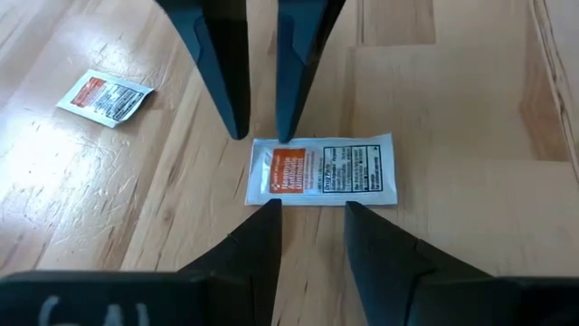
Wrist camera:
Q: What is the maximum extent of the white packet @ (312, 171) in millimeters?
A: I make the white packet @ (312, 171) about 64 millimeters.
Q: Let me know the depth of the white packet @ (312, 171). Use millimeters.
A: Estimated at 130 millimeters.
